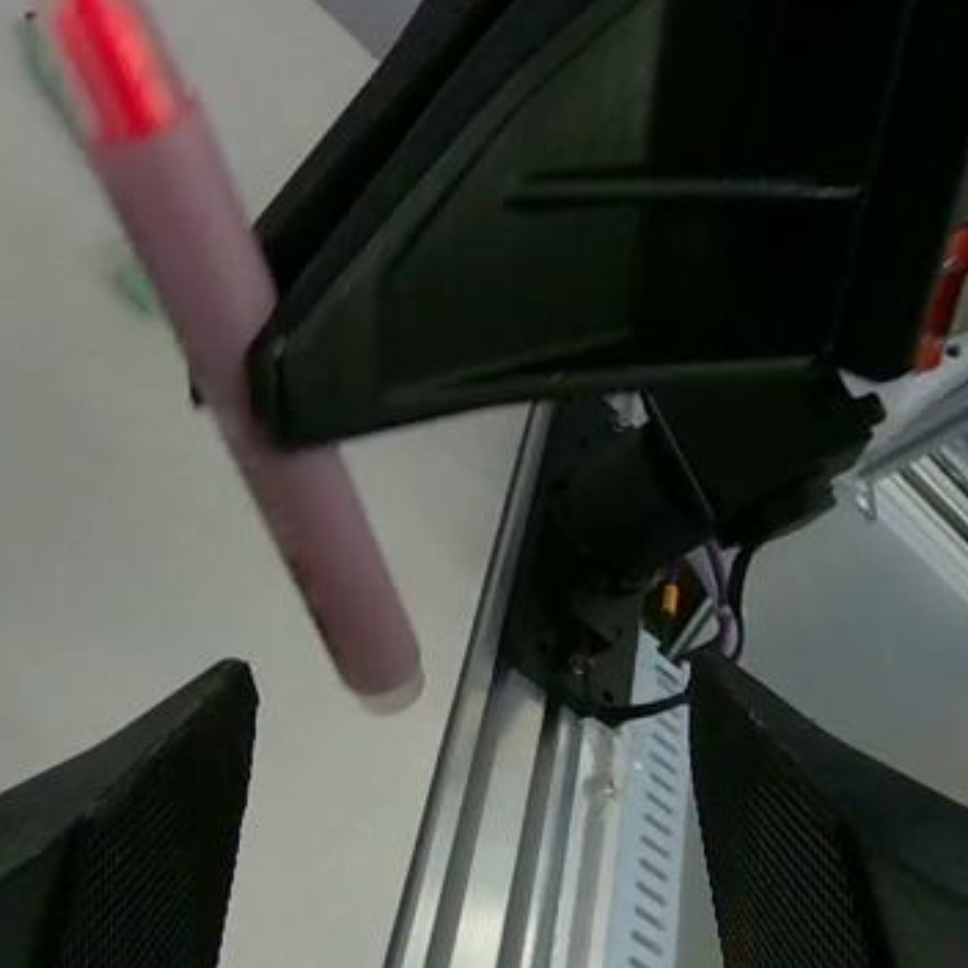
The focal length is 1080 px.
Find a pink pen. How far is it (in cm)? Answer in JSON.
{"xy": [144, 127], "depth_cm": 8.7}
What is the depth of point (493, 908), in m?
0.388
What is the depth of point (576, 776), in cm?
44.9
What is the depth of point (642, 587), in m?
0.522
